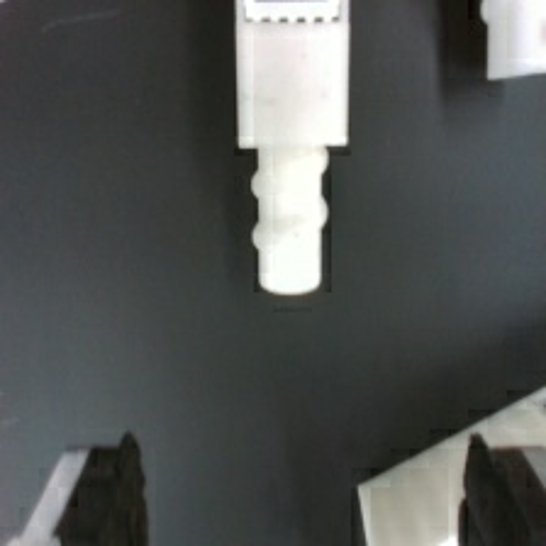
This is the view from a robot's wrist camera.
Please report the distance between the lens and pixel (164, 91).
13.4 cm
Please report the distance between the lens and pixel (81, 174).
13.6 cm
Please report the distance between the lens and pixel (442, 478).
14.2 cm
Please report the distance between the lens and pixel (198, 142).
13.6 cm
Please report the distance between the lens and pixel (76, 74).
13.2 cm
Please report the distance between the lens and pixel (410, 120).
13.8 cm
